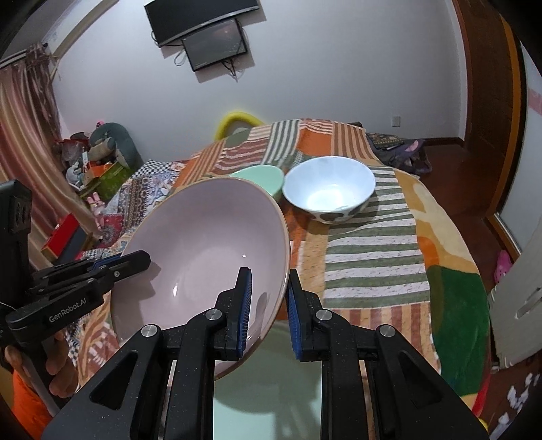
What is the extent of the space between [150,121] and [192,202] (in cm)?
165.8

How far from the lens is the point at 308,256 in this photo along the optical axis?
10.78 inches

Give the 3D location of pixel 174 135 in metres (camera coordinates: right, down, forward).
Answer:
(-0.721, -0.715, 1.453)

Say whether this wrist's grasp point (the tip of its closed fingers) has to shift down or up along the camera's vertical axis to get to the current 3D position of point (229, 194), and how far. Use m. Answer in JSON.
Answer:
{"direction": "up", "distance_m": 0.061}

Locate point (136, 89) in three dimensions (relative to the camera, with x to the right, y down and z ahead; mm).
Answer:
(-1006, -1058, 1144)

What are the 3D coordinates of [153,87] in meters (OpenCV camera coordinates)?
(-0.846, -1.040, 1.159)

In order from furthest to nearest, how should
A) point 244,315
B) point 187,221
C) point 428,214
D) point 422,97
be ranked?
1. point 422,97
2. point 428,214
3. point 187,221
4. point 244,315

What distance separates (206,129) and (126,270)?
153.9 cm

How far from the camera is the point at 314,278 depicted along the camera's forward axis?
24.4 centimetres

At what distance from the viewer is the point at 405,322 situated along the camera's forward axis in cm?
16.8

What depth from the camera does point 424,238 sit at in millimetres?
222

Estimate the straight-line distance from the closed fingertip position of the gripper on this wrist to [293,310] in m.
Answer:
0.044

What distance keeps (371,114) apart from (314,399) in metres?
1.729

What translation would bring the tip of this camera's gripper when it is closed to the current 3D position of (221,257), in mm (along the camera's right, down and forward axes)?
(-39, -9, 46)

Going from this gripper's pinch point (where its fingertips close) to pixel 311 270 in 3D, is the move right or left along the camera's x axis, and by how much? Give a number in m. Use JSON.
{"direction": "right", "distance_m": 0.057}

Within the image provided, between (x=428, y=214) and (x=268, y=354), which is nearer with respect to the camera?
(x=268, y=354)

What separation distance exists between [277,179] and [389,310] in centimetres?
25.8

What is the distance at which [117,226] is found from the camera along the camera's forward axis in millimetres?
842

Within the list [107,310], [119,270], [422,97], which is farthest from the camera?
[422,97]

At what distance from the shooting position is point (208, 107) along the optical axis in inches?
51.79

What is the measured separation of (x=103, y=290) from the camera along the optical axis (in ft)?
0.371

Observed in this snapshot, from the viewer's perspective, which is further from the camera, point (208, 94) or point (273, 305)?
point (208, 94)

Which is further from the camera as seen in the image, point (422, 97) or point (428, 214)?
point (422, 97)

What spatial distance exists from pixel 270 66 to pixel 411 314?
1.502m

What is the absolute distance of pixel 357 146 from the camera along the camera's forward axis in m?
0.572

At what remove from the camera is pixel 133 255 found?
15.5 cm

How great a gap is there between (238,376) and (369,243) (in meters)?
0.225
